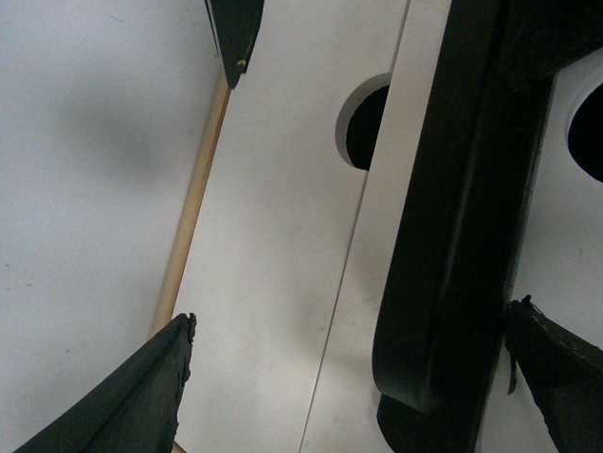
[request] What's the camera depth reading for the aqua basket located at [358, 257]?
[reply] not in this picture
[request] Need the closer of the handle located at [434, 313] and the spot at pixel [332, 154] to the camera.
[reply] the handle located at [434, 313]
